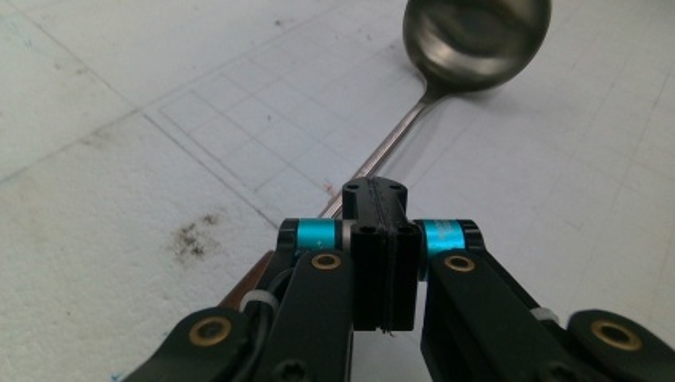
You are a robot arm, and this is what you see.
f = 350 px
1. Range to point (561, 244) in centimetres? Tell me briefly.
The camera is separated from point (561, 244) by 14 centimeters.
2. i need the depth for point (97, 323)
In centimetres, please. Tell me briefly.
The depth at point (97, 323) is 11 centimeters.
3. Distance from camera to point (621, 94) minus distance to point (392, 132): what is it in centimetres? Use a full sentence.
In this image, point (621, 94) is behind point (392, 132) by roughly 3 centimeters.
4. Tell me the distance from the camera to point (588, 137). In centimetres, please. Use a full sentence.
In this image, the depth of point (588, 137) is roughly 18 centimeters.
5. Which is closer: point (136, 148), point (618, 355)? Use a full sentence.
For point (136, 148) versus point (618, 355), closer to the camera is point (618, 355).
